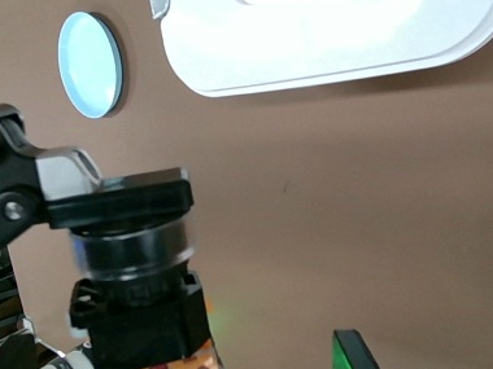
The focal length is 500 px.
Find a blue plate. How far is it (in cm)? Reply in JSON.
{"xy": [90, 53], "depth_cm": 85.3}
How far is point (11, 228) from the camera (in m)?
0.125
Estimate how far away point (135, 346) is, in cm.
12.9
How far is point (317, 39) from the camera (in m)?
0.387
